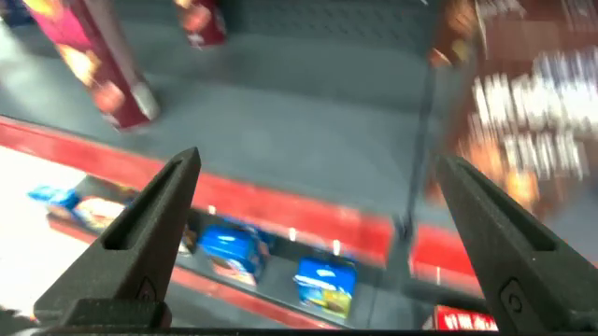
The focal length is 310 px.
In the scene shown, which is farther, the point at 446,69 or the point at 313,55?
the point at 313,55

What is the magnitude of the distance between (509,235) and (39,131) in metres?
0.494

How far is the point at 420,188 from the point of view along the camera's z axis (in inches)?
10.98

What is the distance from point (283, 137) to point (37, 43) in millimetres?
563

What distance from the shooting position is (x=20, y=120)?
40.2 cm

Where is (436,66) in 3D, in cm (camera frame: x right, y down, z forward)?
(18.6, -13.5, 40.7)

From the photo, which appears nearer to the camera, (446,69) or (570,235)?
(570,235)

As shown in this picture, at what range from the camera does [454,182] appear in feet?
0.354

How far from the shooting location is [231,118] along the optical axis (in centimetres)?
37.5

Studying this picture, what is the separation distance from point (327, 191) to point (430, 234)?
0.095 metres

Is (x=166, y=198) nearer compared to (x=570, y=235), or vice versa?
(x=166, y=198)

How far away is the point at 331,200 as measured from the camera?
28.0cm

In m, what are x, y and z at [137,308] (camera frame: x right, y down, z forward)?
(-0.032, 0.028, 0.061)

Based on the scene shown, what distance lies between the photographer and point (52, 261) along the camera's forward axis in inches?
33.47

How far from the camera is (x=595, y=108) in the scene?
0.538 feet

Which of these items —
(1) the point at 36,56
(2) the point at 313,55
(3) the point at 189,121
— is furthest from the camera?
(1) the point at 36,56

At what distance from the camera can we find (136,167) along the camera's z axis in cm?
34.2

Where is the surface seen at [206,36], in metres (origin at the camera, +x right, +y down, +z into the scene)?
(-0.151, -0.217, 0.503)

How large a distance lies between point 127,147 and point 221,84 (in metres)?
0.150

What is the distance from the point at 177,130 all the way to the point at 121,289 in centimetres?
32.7

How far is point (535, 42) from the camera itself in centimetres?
16.5

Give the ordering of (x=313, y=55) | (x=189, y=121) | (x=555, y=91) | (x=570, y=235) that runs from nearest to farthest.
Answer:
(x=555, y=91), (x=570, y=235), (x=189, y=121), (x=313, y=55)

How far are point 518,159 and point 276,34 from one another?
0.426 meters
